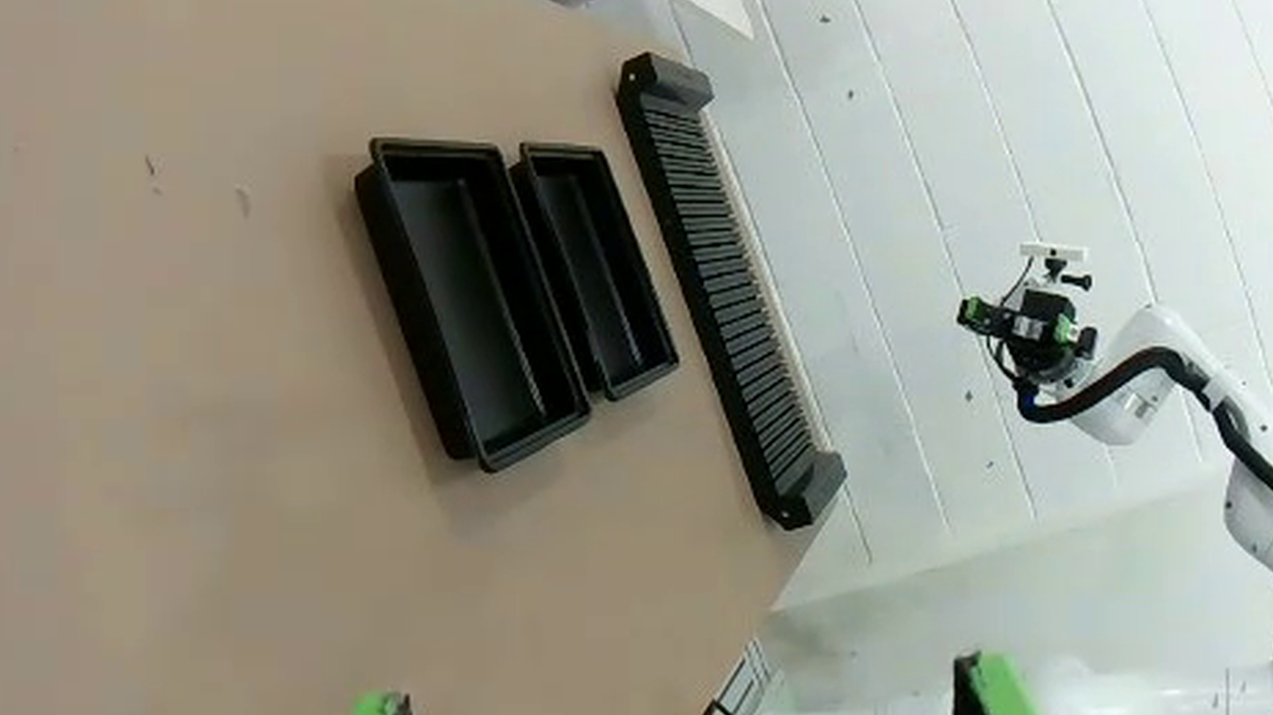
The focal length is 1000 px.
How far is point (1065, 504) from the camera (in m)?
2.023
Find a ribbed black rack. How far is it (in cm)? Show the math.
Pixel: (793, 477)
Edges: (649, 55), (812, 520)
Apparent span = sqrt((812 - 649)^2 + (520 - 55)^2) = 493 px
Real span: about 47.2 cm
Depth = focal length * real span / apparent span = 1000 * 47.2 / 493 = 95.7 cm
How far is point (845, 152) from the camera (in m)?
2.038
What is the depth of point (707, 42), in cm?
207.6
